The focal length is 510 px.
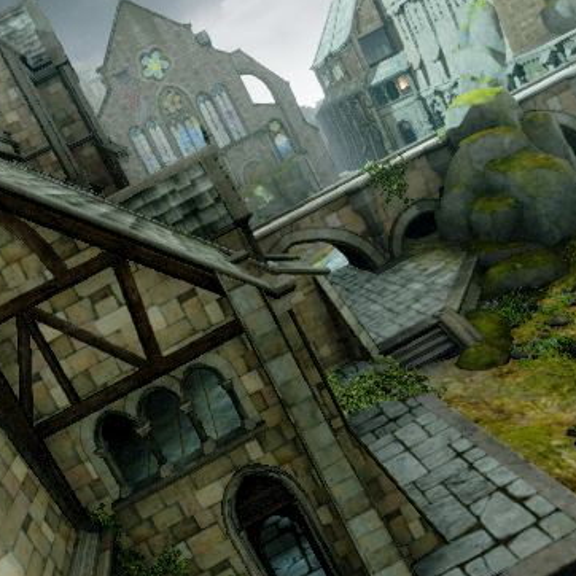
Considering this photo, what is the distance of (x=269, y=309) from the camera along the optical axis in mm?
10143

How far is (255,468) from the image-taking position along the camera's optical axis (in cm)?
1082

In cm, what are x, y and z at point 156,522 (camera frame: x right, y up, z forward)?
(-275, -481, 1058)

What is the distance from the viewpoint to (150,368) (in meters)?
9.87

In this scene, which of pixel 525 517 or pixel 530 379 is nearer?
pixel 525 517

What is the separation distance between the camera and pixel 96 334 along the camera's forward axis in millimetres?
9560

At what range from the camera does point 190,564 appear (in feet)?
35.8

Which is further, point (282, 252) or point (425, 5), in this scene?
point (425, 5)

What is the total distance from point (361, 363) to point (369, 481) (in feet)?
31.6

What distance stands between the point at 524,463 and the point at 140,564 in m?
9.12

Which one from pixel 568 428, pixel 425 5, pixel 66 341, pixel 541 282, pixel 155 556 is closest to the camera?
pixel 66 341

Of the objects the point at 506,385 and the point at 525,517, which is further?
the point at 506,385

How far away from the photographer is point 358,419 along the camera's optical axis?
58.1ft

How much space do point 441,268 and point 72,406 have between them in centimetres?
2091

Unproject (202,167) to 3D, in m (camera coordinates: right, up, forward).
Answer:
(-3.56, 4.99, 20.47)

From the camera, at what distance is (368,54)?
227ft

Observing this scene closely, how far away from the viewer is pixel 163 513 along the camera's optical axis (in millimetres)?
10580

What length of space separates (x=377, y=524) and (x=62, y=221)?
28.4ft

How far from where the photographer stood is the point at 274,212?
56.4 metres

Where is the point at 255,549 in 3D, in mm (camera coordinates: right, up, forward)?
(-784, -5558, 11395)

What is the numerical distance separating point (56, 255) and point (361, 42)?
69210 millimetres

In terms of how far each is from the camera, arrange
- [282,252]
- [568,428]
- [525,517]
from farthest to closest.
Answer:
[282,252] → [568,428] → [525,517]

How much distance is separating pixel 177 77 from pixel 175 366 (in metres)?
53.9
